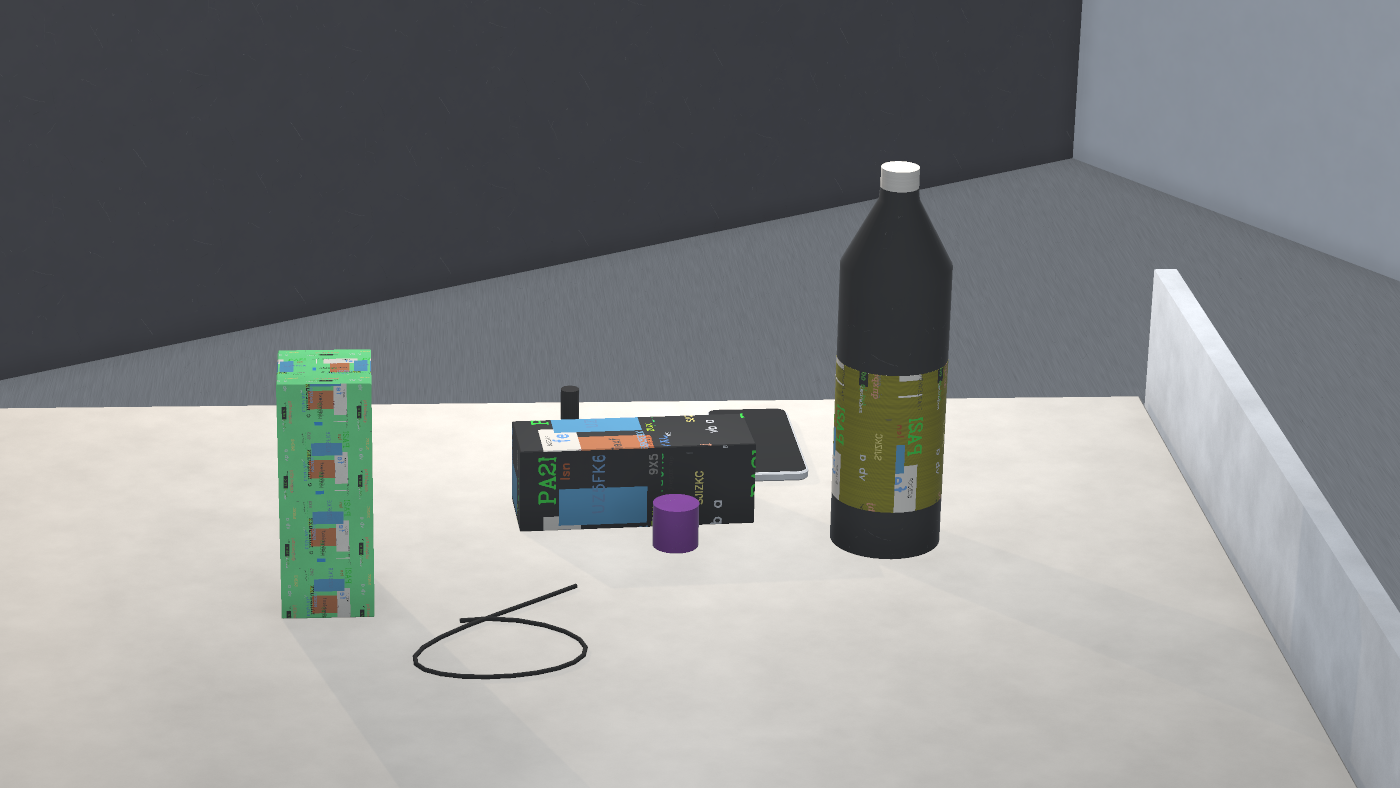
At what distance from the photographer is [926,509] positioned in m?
2.73

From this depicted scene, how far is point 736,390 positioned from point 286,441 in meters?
2.71

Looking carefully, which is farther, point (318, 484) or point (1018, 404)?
point (1018, 404)

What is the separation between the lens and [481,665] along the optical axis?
2.54 metres

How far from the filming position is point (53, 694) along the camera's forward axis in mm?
2480

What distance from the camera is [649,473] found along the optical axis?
2.77m

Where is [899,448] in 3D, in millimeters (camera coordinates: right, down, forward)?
(156, 43, 2703)

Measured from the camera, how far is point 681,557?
2.73 meters

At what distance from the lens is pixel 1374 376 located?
535.7cm

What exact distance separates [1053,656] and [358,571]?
0.53 m

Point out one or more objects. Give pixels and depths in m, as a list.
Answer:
- box (630, 470): 2.767 m
- cylinder (675, 523): 2.729 m

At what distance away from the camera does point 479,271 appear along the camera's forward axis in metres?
5.68

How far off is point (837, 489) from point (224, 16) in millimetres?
2724

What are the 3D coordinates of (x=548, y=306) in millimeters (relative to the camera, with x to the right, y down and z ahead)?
(-245, -141, 5579)

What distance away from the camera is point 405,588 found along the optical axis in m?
2.67

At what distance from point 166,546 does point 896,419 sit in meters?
0.58

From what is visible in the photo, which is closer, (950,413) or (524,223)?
(950,413)

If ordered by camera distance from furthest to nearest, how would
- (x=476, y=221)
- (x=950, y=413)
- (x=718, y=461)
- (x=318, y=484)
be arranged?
(x=476, y=221) > (x=950, y=413) > (x=718, y=461) > (x=318, y=484)
